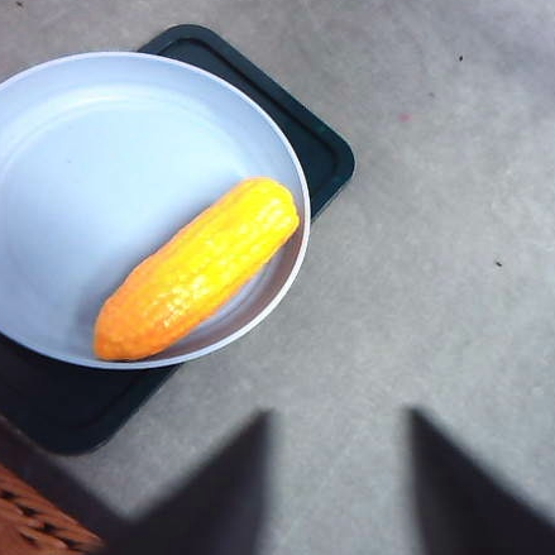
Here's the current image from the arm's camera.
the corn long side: 0.137 metres
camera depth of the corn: 0.303 metres
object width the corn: 0.046 metres
